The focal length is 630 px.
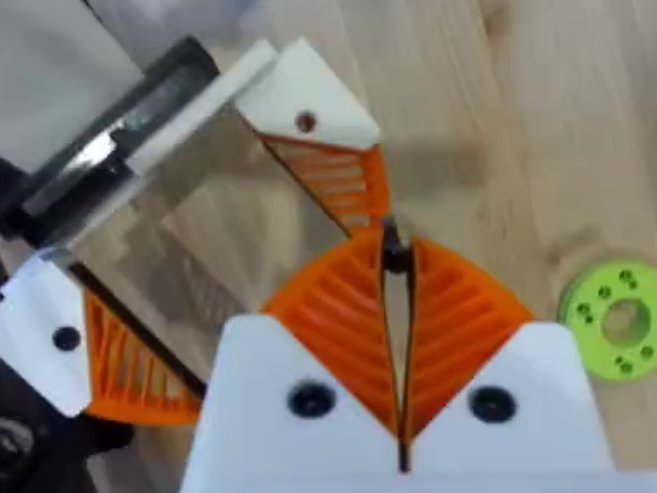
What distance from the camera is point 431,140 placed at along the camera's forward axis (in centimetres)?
43.7

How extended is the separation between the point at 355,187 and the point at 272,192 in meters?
0.169

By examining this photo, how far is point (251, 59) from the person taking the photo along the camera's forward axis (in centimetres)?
24.6

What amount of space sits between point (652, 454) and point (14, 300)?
0.460 m

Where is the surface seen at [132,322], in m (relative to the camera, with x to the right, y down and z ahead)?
(-0.083, 0.033, 0.280)

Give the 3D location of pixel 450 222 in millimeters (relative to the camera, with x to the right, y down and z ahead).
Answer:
(87, -17, 447)

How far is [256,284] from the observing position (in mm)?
453

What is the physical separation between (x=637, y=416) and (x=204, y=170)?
37.4 cm

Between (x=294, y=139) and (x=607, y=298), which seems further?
(x=607, y=298)

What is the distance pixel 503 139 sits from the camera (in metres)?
0.436

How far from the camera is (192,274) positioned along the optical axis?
0.451m

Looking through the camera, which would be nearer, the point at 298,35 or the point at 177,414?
the point at 177,414

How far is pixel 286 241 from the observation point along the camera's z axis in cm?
44.8

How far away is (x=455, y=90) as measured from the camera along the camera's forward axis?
1.413 feet

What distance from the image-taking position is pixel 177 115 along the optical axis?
0.248 metres

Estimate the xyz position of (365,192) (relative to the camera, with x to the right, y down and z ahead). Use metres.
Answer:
(0.017, -0.024, 0.283)

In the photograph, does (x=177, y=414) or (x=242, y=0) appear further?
(x=242, y=0)

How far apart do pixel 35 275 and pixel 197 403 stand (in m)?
0.086

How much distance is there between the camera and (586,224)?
0.448m

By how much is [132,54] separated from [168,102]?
19.9cm

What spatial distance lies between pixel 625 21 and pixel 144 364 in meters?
0.380
